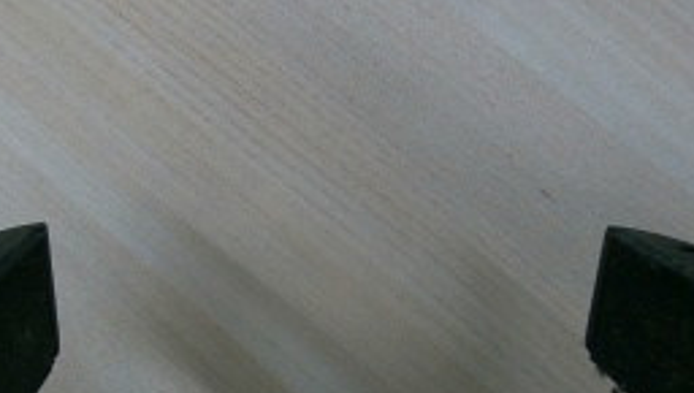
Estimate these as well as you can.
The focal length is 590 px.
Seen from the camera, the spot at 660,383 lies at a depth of 8 cm.
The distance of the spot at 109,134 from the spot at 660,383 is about 11 cm.
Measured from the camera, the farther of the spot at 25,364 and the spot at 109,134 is the spot at 109,134.
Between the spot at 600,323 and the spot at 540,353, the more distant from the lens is the spot at 540,353.
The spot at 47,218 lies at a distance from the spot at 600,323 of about 11 cm.
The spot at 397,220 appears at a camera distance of 12 cm.
